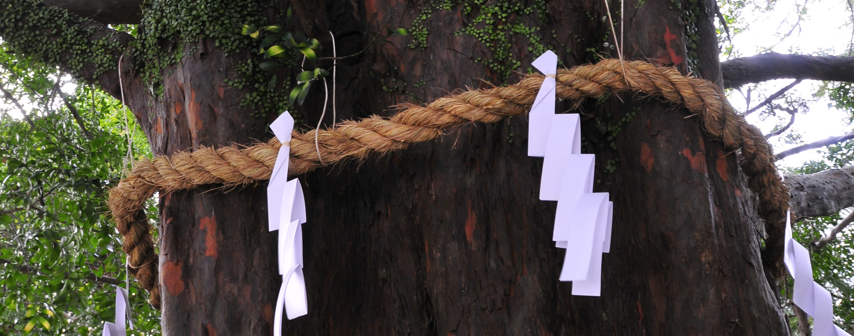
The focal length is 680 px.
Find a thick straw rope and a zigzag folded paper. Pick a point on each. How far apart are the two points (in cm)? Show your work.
Thick straw rope: at (436, 126), depth ≈ 166.9 cm
Zigzag folded paper: at (569, 187), depth ≈ 147.2 cm
Difference across the image ≈ 31.9 cm
Depth difference = 166.9 − 147.2 = 19.7 cm
Straight-line distance = √(difference across the image² + depth difference²) = √(31.9² + 19.7²) = 37.5 cm
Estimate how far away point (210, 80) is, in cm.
180.1
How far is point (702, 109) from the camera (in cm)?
171.4
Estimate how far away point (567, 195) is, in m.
1.470
